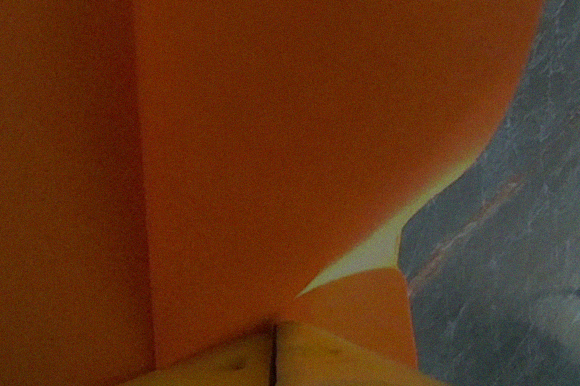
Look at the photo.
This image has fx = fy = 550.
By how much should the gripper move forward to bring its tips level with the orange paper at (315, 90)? Estimated 0.7 centimetres.
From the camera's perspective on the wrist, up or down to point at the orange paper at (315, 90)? Up, in the camera frame.
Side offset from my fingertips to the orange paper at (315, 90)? Something like 0.6 centimetres to the right.
